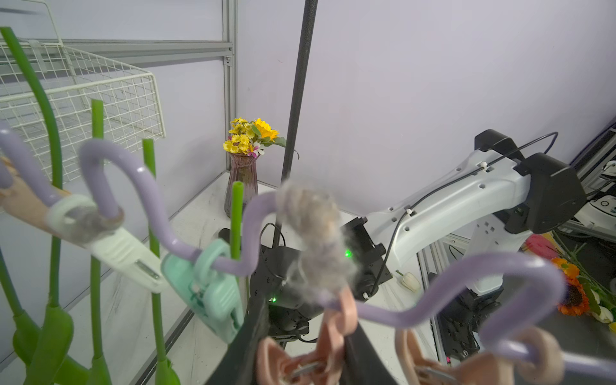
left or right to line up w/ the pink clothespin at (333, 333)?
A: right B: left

A: right

